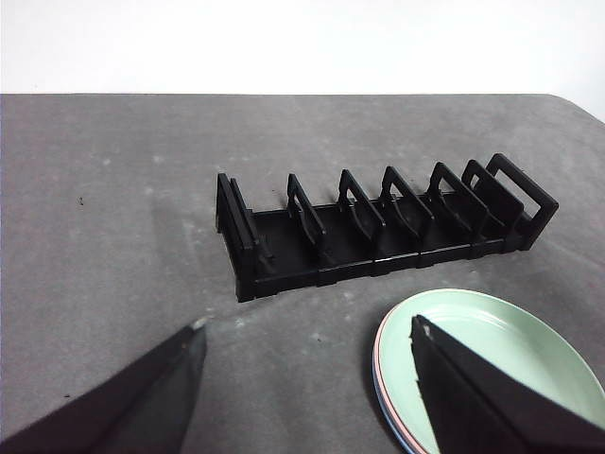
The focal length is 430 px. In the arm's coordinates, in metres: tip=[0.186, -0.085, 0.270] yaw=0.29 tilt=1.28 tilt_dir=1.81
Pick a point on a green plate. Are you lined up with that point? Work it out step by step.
Green plate: pixel (482, 331)
Where the gripper would land if lowered vertically: below the image
Error right in the image ≈ 0.219 m
Error up in the image ≈ 0.213 m
Image right, in the arm's axes = (cos(yaw), sin(yaw)) = (cos(0.29), sin(0.29)) = (0.958, 0.286)
Image up, in the arm's axes = (-sin(yaw), cos(yaw)) = (-0.286, 0.958)
Move = error right × image right + error up × image up = 0.219 × (0.958, 0.286) + 0.213 × (-0.286, 0.958) = (0.149, 0.267) m
Target = tip + move = (0.186, -0.085) + (0.149, 0.267) = (0.335, 0.182) m
Distance to move = √(0.149² + 0.267²) = 0.306 m
Lined up (within 0.02 m)? 0.306 ≥ 0.02, so no
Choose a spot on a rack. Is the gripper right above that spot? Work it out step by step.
Rack: pixel (378, 228)
Where the gripper would land if lowered vertically: below the image
Error right in the image ≈ 0.099 m
Error up in the image ≈ 0.283 m
Image right, in the arm's axes = (cos(yaw), sin(yaw)) = (cos(0.29), sin(0.29)) = (0.958, 0.286)
Image up, in the arm's axes = (-sin(yaw), cos(yaw)) = (-0.286, 0.958)
Move = error right × image right + error up × image up = 0.099 × (0.958, 0.286) + 0.283 × (-0.286, 0.958) = (0.014, 0.299) m
Target = tip + move = (0.186, -0.085) + (0.014, 0.299) = (0.200, 0.214) m
Distance to move = √(0.014² + 0.299²) = 0.299 m
Lined up (within 0.02 m)? 0.299 ≥ 0.02, so no
